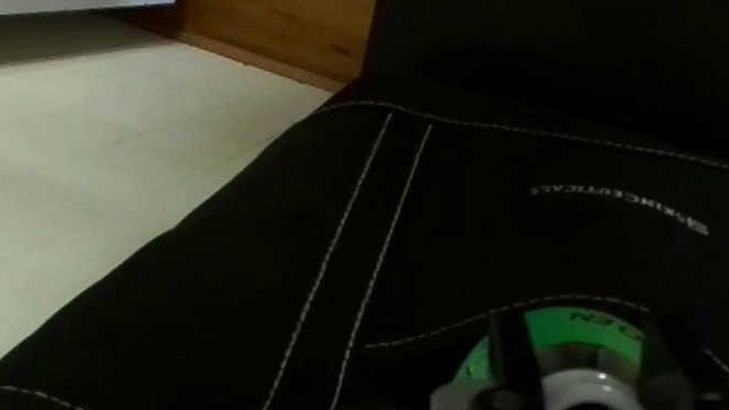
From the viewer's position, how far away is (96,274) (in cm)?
53.6

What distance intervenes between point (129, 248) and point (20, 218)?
0.252 feet

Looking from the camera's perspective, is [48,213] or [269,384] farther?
[48,213]

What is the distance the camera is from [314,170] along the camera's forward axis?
0.405 m

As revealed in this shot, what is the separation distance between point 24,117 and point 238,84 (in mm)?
344

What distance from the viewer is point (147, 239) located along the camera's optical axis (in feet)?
1.965

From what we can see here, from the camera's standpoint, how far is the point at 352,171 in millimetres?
402

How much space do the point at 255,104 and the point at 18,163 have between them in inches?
14.54

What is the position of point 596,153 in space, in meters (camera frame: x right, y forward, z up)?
(0.122, 0.416, 0.027)

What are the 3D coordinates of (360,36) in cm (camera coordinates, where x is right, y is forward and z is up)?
(-0.3, 110.7, 22.3)

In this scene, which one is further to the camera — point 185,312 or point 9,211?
point 9,211

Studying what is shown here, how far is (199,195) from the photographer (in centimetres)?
70.0

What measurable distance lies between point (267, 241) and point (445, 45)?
12.49 inches

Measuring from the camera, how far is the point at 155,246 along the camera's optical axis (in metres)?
0.366

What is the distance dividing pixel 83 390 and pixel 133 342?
1.13 inches

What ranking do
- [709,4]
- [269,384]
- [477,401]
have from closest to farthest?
[477,401], [269,384], [709,4]

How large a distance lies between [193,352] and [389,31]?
1.289 ft

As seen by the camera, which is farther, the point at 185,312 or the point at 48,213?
the point at 48,213

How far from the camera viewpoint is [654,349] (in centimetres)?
15.6

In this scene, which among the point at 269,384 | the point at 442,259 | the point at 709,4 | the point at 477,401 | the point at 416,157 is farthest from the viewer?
the point at 709,4

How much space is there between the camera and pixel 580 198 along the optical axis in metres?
0.372

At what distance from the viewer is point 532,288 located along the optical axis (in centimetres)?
31.7

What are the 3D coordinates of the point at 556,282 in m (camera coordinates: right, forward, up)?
(0.078, 0.319, -0.032)
